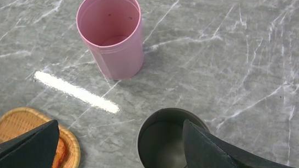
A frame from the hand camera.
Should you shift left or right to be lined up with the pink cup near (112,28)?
My answer: left.
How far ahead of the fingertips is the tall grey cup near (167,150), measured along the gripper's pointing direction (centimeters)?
Approx. 11.5 cm.
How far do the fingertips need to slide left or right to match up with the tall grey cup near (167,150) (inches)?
About 3.3 in to the right.
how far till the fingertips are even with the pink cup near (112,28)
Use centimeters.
Around 32.5 cm to go.
